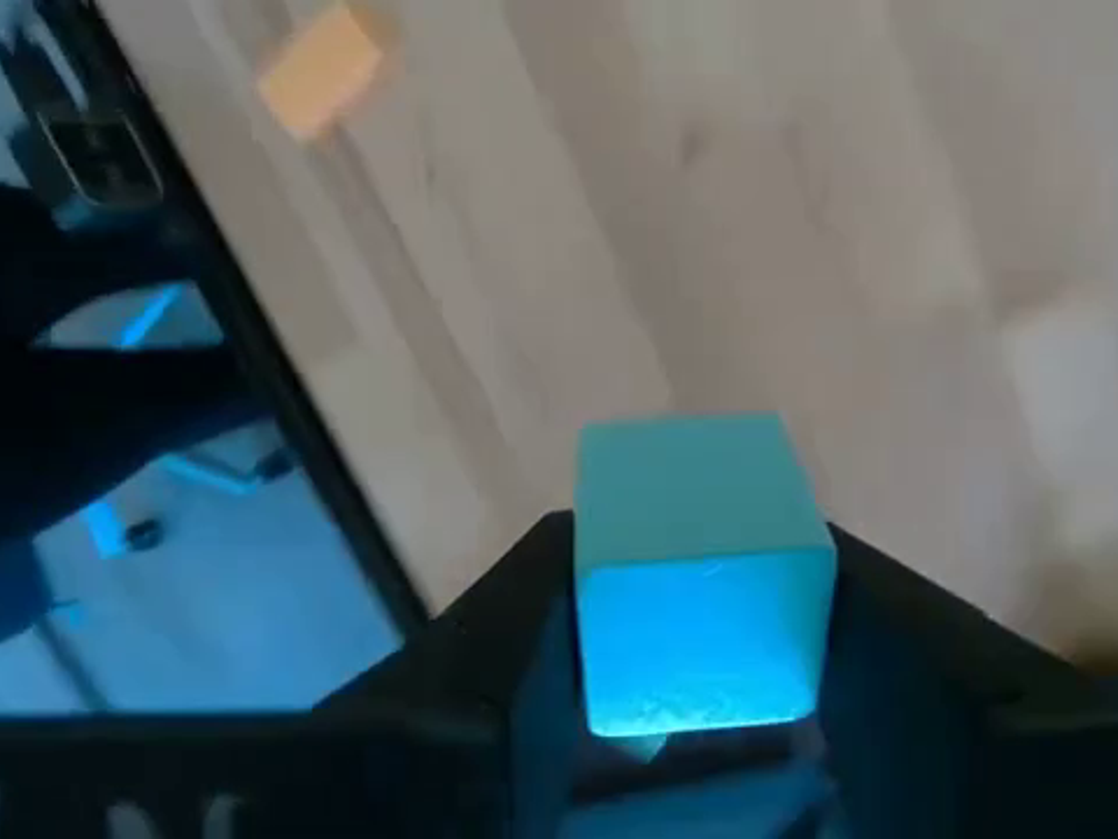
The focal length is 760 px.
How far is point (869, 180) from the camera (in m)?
0.309
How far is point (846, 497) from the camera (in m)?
0.362
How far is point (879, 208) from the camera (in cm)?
31.2
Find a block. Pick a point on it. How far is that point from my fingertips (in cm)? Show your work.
Where the fingertips would meet: pixel (701, 547), depth: about 10.9 cm
Block: pixel (704, 551), depth: about 8.5 cm
Ahead = object depth - fingertip depth = 8.5 - 10.9 = -2.4 cm
Right of the fingertips: about -0.2 cm
Down from the fingertips: about -0.4 cm
Total distance = sqrt(ahead^2 + right^2 + down^2) = sqrt((-2.4)^2 + (-0.2)^2 + (-0.4)^2) = 2.4 cm
